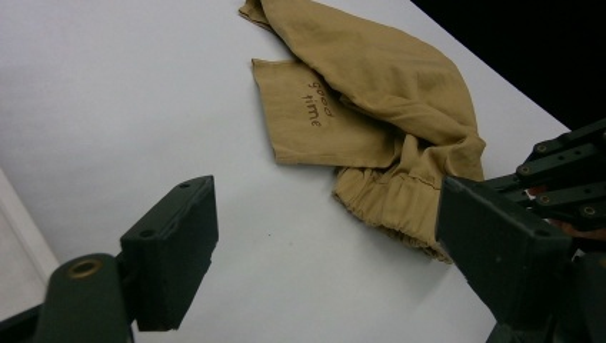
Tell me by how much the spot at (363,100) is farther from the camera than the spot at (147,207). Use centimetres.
About 7.4 cm
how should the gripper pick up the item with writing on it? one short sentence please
pinch a raised fold gently and lift it slowly so it doesn't slip out.
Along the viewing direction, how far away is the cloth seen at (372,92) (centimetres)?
About 27.8 cm
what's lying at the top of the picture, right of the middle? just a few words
a crumpled tan cloth
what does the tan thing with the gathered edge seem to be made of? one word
fabric
